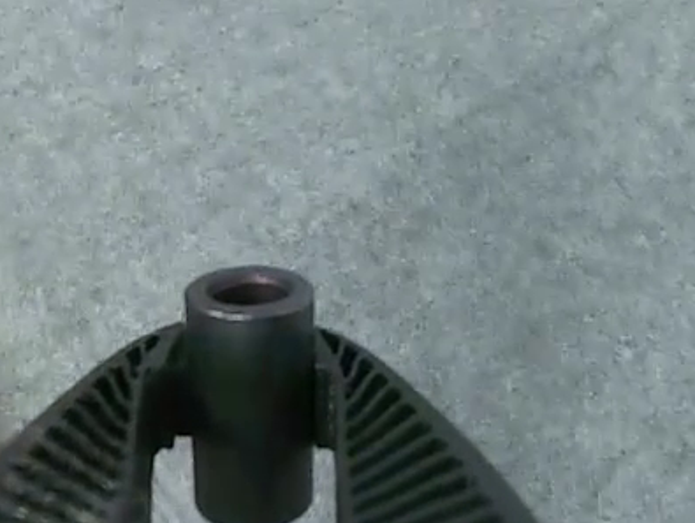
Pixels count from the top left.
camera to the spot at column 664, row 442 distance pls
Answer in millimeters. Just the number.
358

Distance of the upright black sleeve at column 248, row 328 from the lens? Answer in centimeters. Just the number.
11.8

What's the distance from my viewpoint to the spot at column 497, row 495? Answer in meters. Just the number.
0.094

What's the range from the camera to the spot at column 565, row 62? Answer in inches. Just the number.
16.3

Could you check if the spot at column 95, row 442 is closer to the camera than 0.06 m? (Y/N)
N.

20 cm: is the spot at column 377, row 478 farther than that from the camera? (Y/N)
N.

